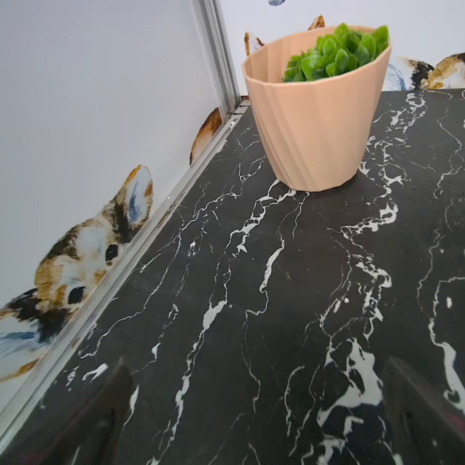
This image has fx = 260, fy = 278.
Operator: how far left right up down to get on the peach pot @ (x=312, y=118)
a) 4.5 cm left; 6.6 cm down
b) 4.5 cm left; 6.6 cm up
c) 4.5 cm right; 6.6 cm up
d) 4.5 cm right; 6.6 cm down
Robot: c
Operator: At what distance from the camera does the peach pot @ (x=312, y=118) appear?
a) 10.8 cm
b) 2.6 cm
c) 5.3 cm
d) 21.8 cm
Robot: d
